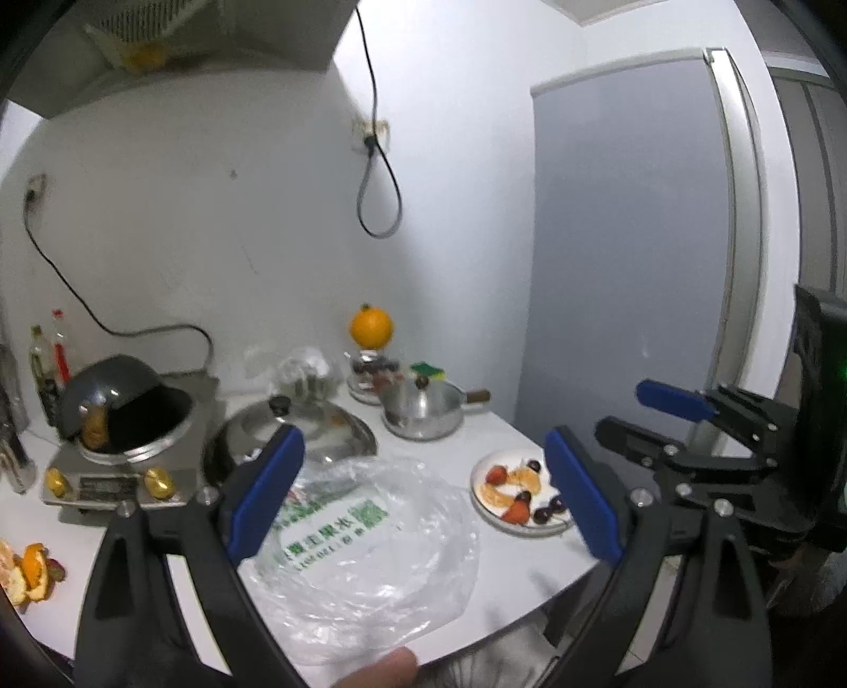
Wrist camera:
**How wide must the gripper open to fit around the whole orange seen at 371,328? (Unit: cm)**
9.0 centimeters

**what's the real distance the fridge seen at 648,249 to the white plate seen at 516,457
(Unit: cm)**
44.2 centimeters

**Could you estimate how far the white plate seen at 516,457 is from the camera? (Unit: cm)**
50.6 centimeters

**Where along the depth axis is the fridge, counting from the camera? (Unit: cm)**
46.4 centimeters

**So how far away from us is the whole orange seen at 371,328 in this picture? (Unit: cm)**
67.0 centimeters

